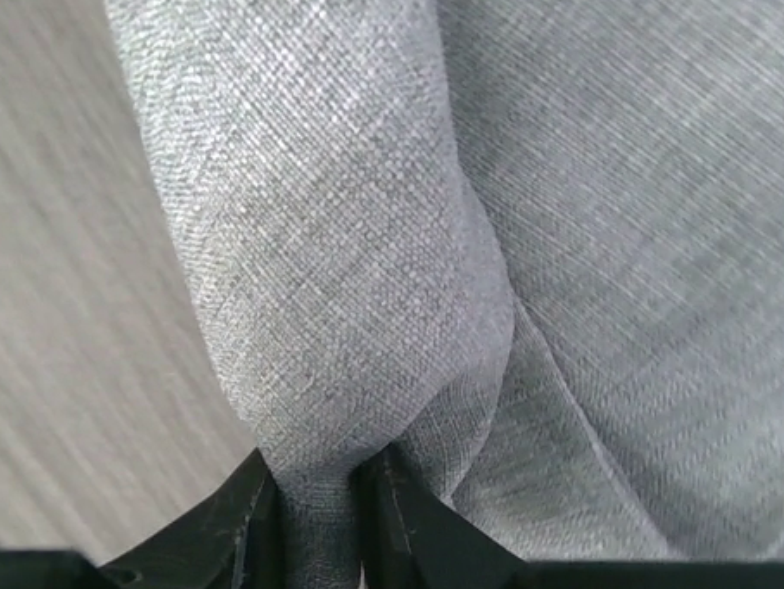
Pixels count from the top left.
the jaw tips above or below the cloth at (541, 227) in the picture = below
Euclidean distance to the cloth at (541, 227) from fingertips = 6.5 centimetres
